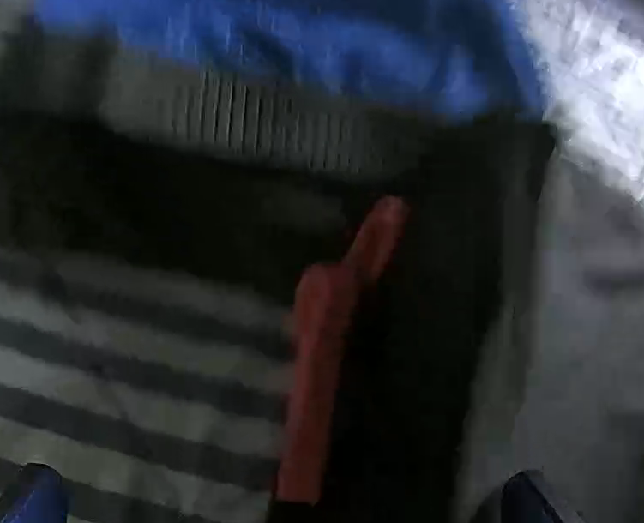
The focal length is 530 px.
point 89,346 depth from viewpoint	6.6 in.
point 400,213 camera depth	6.9 in.
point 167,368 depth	6.7 in.
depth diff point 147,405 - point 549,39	-12.1 in.
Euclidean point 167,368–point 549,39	19.2 in.
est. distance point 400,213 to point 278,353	2.5 in.
